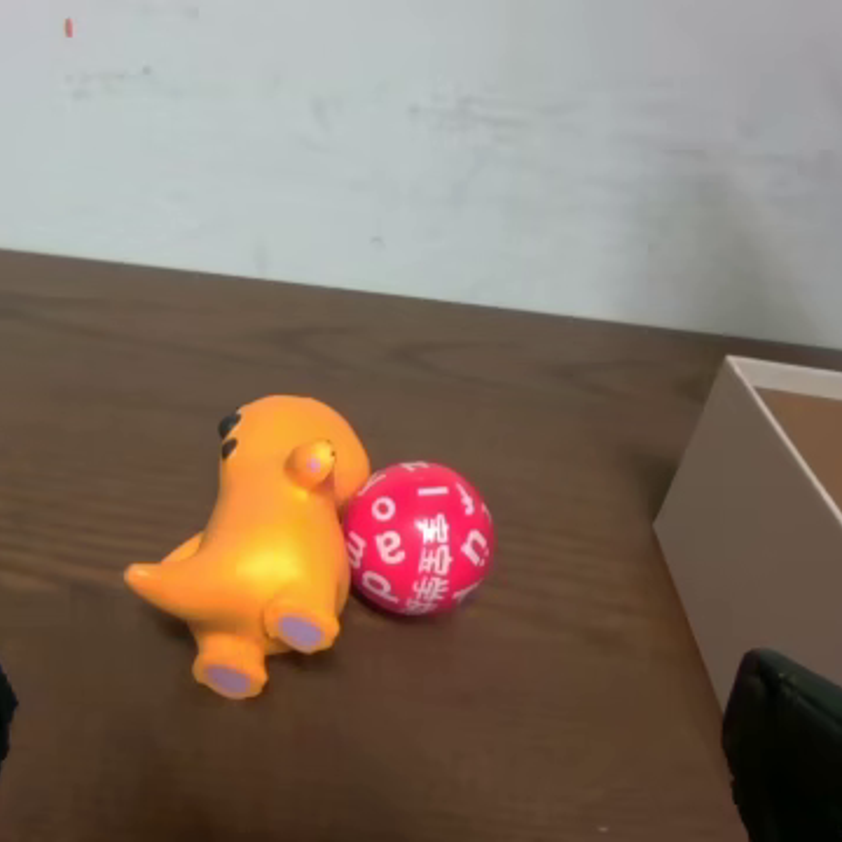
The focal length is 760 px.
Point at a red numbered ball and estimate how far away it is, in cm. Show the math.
Pixel: (419, 525)
Edge pixels: (418, 464), (418, 613)
Apparent size = 613 - 464 = 149 px
True size ≈ 5.9 cm
Depth = focal length * true size / apparent size = 760 * 5.9 / 149 = 30.1 cm
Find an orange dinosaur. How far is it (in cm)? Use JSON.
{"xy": [251, 581], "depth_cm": 25.3}
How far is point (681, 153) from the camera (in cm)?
54.8
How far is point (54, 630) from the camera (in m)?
0.298
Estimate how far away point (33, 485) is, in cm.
37.0
